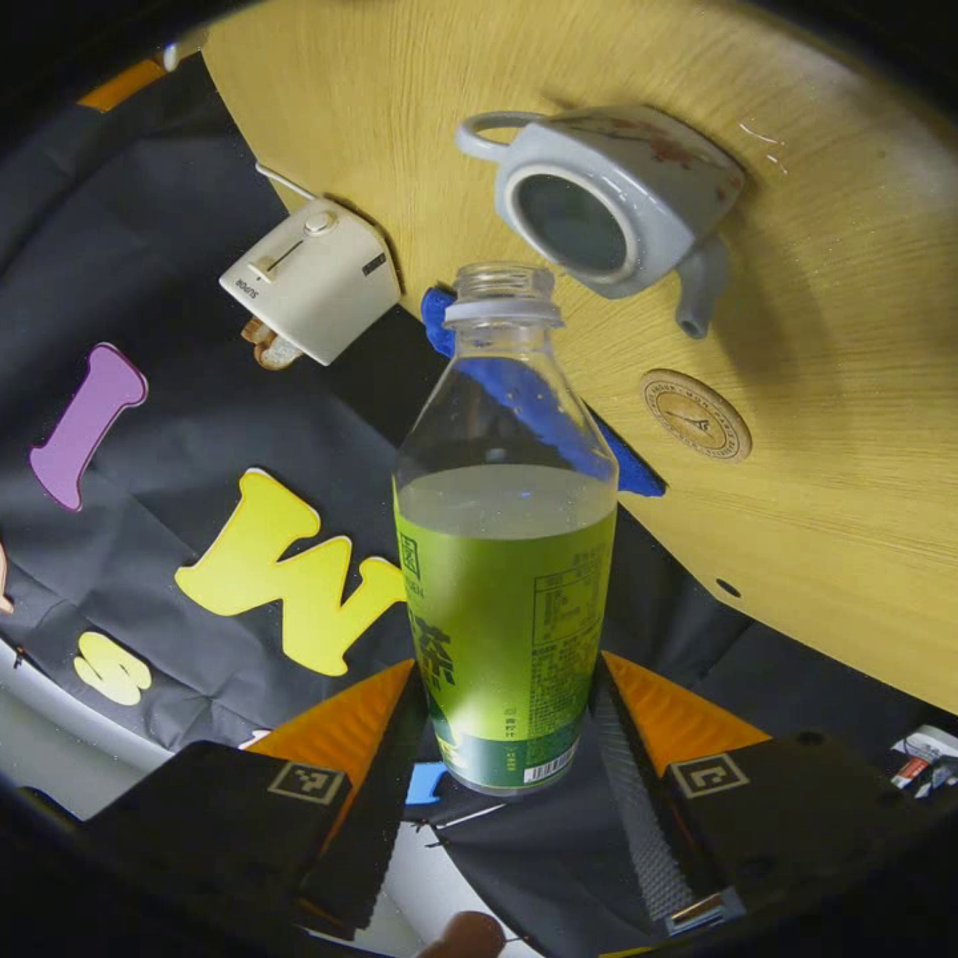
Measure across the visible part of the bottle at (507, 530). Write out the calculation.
Actual size ≈ 5.1 cm
Endpoints: (398, 530), (612, 530)
Size in pixels = 612 − 398 = 214 px
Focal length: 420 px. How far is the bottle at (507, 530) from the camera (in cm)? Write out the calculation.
Depth = focal length × actual size ÷ size in pixels = 420 × 5.1 ÷ 214 = 10.0 cm
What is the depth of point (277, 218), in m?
0.477
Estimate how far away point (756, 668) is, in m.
0.714
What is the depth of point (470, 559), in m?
0.092
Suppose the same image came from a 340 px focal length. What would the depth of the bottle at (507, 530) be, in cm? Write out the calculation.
Depth = focal length × actual size ÷ size in pixels = 340 × 5.1 ÷ 214 = 8.1 cm
